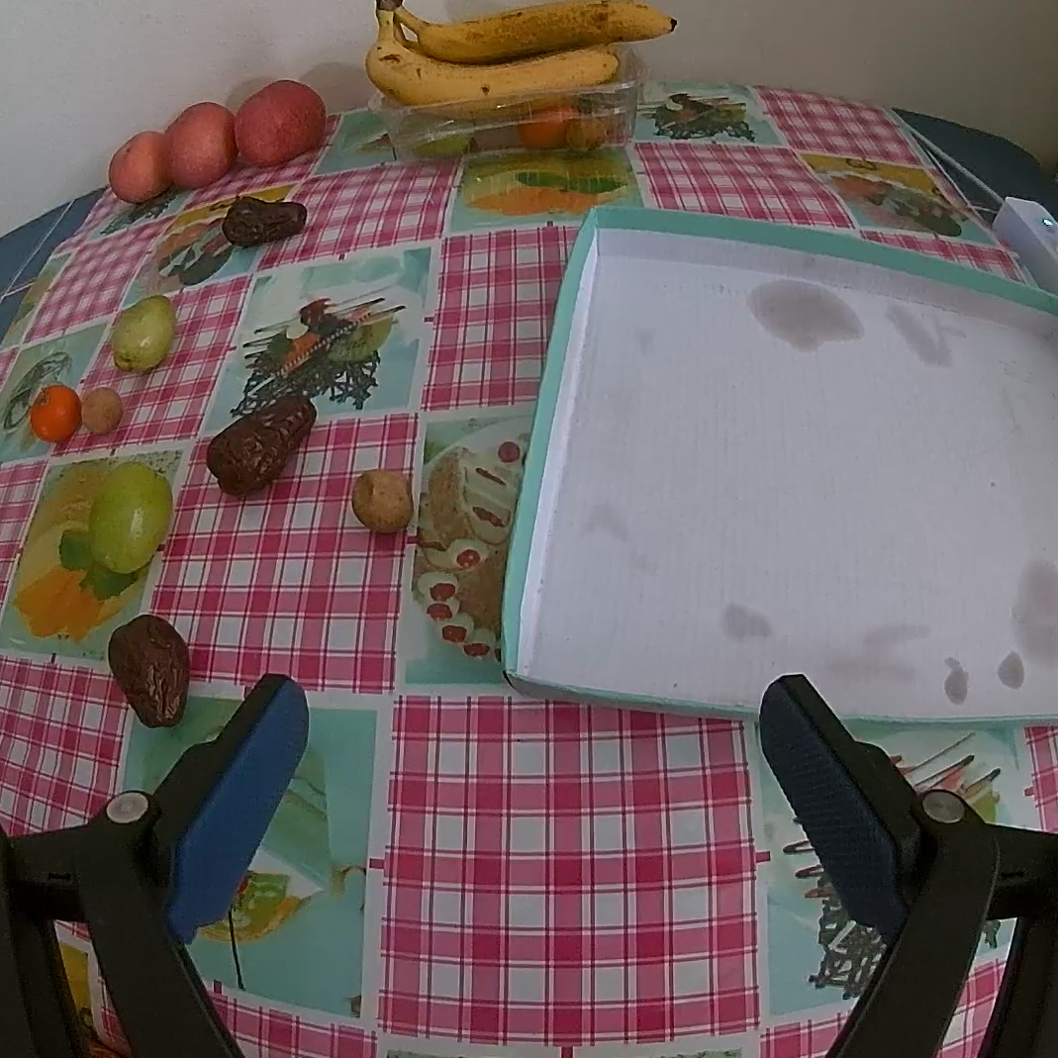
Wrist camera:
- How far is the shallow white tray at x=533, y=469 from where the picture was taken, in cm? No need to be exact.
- The shallow white tray at x=533, y=469 sits about 21 cm away.
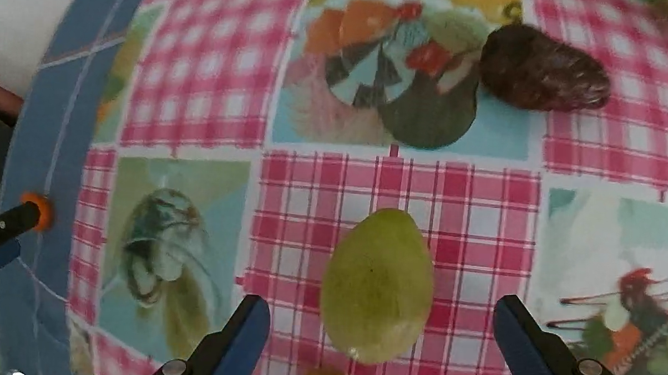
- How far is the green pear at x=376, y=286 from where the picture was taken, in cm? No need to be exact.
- The green pear at x=376, y=286 sits about 10 cm away.
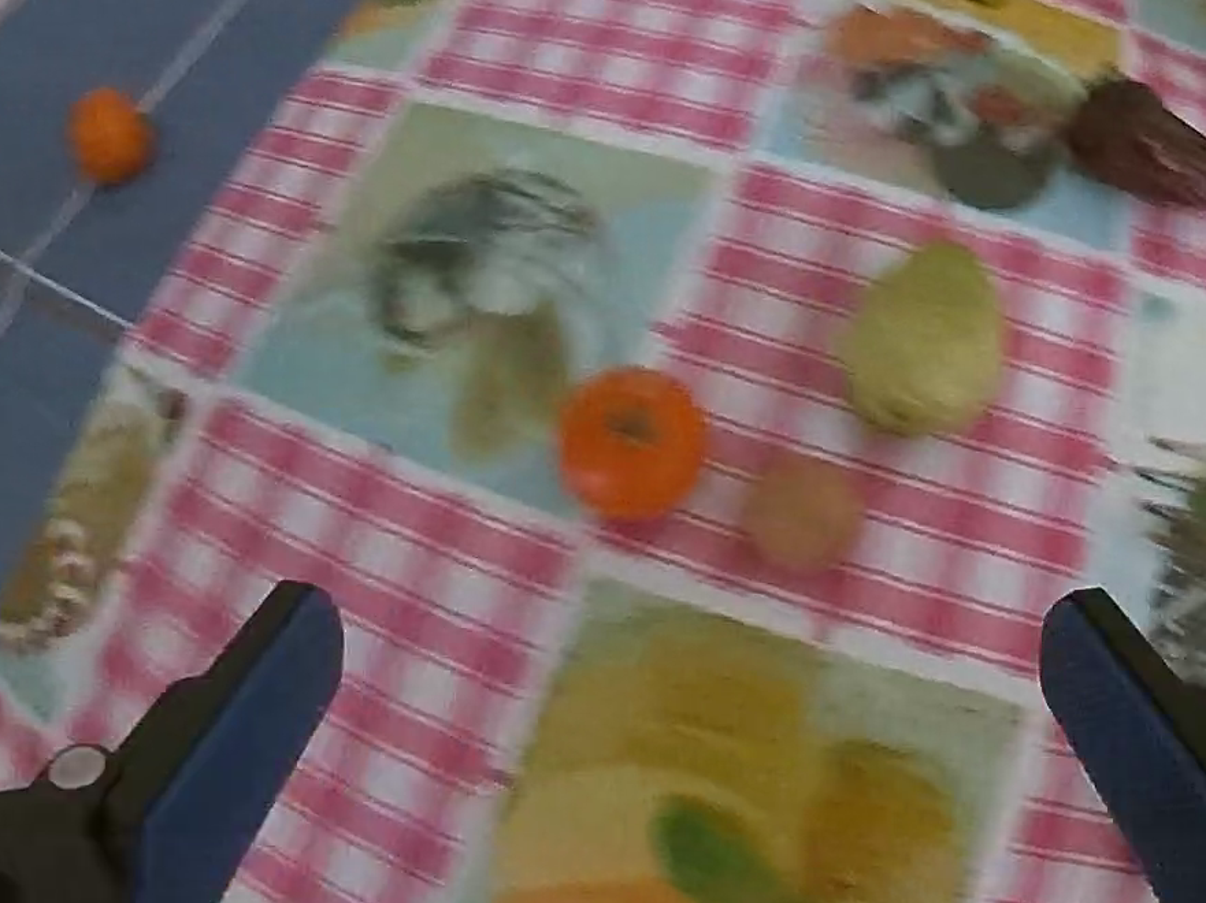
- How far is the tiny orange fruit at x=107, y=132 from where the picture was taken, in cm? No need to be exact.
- The tiny orange fruit at x=107, y=132 sits about 25 cm away.
